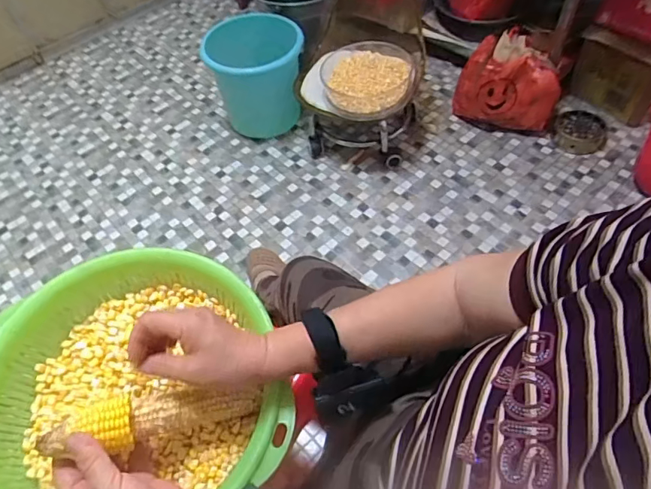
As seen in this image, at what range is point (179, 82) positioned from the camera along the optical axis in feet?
5.724

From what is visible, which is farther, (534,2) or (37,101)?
(37,101)

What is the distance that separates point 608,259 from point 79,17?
2.132 metres

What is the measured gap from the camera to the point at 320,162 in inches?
57.51

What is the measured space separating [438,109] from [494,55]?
11.13 inches

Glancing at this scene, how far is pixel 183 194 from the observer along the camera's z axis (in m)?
1.434

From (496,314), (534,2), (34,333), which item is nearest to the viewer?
(496,314)

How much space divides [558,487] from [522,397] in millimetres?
52

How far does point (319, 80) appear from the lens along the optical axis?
1.263 metres

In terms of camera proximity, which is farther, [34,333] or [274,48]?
[274,48]

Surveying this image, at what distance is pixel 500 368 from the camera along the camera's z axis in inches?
12.83

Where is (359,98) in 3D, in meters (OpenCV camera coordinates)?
(0.089, -0.382, 1.250)

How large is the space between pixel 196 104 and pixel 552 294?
5.109 ft

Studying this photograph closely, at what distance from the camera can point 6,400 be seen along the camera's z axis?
509 mm

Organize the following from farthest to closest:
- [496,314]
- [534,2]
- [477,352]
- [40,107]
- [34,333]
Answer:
1. [40,107]
2. [534,2]
3. [34,333]
4. [496,314]
5. [477,352]

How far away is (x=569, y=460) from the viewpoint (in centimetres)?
26.3

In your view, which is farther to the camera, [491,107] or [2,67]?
[2,67]

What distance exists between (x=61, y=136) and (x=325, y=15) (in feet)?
3.193

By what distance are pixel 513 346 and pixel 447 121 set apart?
4.215 ft

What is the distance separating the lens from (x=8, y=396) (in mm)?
513

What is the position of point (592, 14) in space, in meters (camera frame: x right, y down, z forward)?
(0.748, -0.643, 1.339)

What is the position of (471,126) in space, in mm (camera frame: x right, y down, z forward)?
(447, -359, 1461)

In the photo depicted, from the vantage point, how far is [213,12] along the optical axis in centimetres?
199.9
